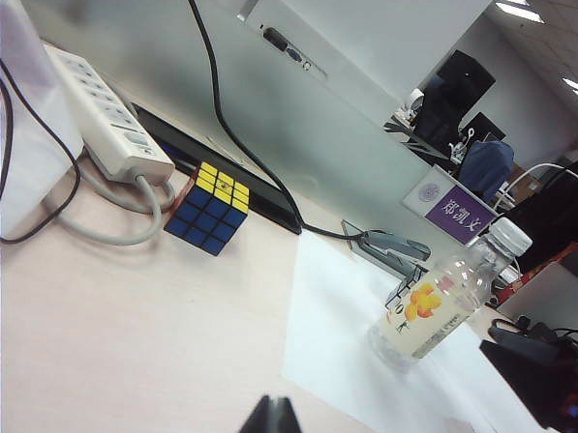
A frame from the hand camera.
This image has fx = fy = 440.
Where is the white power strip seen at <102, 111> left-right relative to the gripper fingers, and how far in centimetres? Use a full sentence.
Measured left/right from the fingertips, the white power strip seen at <102, 111> sits 20 centimetres to the left.
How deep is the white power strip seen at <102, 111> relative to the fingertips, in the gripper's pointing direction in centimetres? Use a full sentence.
Depth-wise, along the approach, the white power strip seen at <102, 111> lies in front of the fingers by 36 centimetres.
